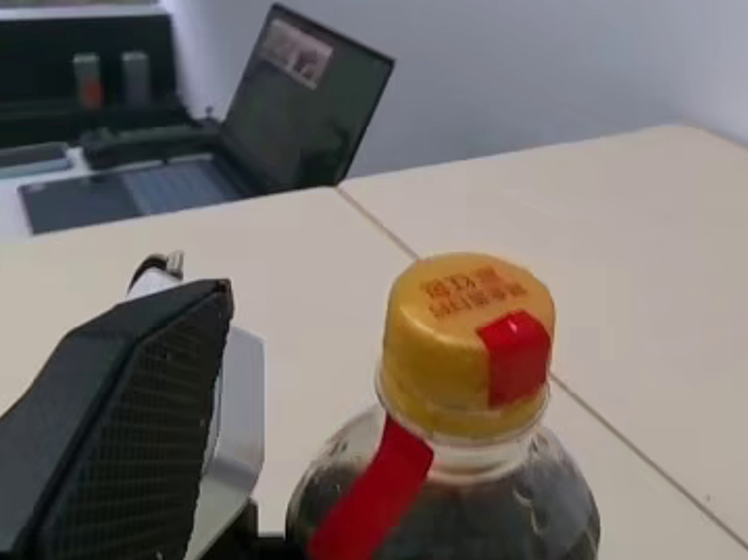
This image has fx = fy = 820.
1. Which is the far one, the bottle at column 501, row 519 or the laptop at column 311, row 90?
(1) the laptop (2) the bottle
(1)
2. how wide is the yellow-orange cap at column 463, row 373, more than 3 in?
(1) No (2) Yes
(1)
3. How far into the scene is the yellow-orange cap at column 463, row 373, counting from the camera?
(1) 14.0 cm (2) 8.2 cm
(1)
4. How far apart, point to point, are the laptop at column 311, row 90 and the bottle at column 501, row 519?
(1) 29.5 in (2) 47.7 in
(1)
